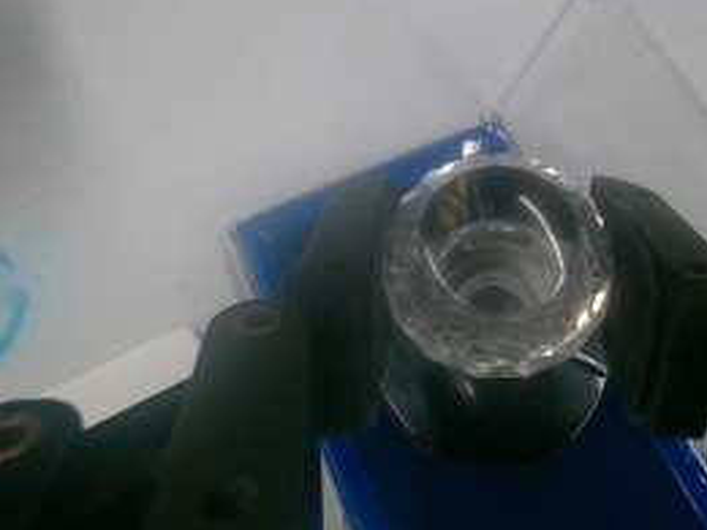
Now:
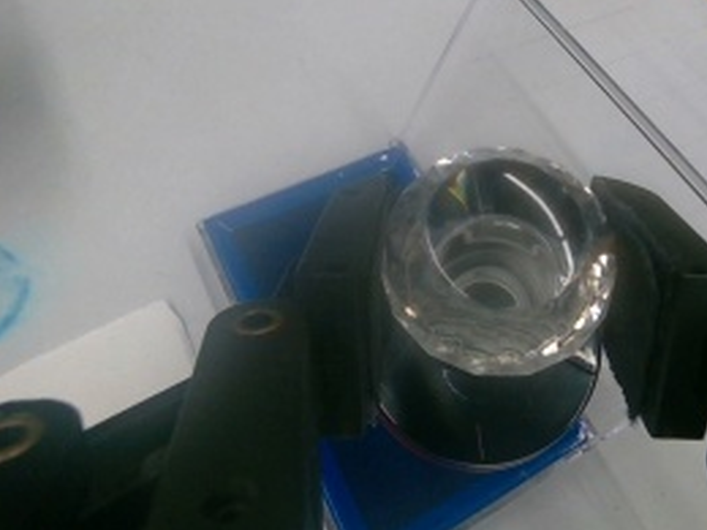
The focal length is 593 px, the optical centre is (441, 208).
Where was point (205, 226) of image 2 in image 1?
[238, 231]
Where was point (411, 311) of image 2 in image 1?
moved
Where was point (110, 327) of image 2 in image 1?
[123, 360]
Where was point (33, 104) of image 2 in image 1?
[34, 58]
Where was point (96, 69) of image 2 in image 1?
[109, 11]
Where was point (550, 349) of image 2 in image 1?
moved
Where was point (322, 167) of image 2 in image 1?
[389, 145]
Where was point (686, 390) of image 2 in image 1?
on the gripper
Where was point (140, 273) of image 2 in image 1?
[160, 287]
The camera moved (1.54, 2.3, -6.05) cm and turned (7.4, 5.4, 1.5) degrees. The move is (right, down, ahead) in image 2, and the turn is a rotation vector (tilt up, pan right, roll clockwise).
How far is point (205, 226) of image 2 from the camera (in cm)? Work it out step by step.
Same point in image 1: (238, 231)
Lens distortion: small
With the camera's turn undone = (238, 231) rotated by (-7.4, -5.4, -1.5) degrees = (171, 317)
Shift in y = 317 − 226 = 91 px
Pixels from centre = 317 − 208 = 109 px
Depth = (focal length × move down − pixels from centre × move ahead) ÷ shift = (593 × 2.3 − 109 × (-6.05)) ÷ 91 = (1363.9 − (-659.45)) ÷ 91 = 2023.35 ÷ 91 = 22.2 cm
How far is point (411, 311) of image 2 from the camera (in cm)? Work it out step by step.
Same point in image 1: it moved, so can't triangulate
Estimated depth ≈ 8.8 cm
